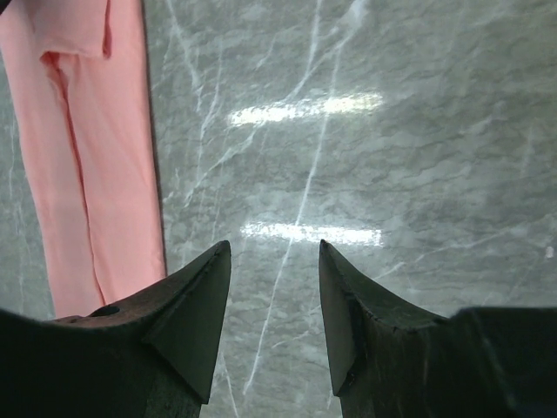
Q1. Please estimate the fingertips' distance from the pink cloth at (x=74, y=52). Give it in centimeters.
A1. The gap between the jaw tips and the pink cloth at (x=74, y=52) is about 33.8 centimeters.

